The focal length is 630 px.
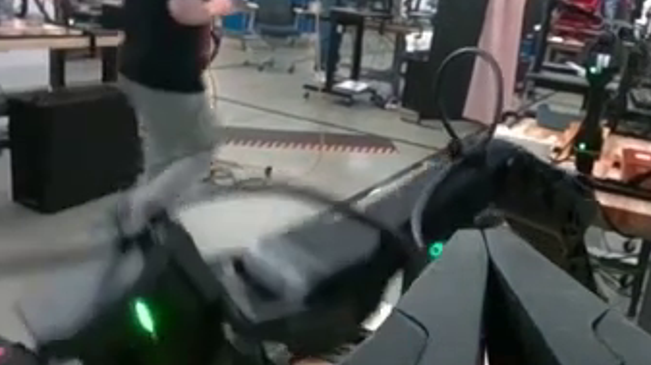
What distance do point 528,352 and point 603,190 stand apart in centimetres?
187.0

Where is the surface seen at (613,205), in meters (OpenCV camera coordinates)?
(0.795, 0.066, 1.634)

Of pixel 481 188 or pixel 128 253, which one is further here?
pixel 481 188

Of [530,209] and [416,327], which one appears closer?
[416,327]

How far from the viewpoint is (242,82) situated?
6.35 m

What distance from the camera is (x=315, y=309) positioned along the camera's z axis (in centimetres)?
34.8

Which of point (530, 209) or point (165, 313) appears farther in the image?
point (530, 209)

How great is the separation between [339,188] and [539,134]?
2.01m

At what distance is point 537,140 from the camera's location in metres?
2.08

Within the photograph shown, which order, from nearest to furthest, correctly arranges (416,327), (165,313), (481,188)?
(416,327), (165,313), (481,188)

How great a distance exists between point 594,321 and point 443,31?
5419mm

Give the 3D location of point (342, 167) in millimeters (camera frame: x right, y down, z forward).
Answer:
(139, -112, 4477)

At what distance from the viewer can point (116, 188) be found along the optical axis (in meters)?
3.70

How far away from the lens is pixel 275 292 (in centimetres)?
35.1

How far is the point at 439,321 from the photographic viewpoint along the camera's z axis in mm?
70

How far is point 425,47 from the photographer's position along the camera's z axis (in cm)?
557.9

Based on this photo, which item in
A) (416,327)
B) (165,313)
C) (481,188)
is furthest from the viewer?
(481,188)

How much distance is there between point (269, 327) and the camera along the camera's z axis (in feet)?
1.11

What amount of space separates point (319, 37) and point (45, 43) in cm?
319.4

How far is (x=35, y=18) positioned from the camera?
3.67 metres

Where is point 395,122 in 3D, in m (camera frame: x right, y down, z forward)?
(0.648, -0.549, 5.687)

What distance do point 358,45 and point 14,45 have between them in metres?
3.42
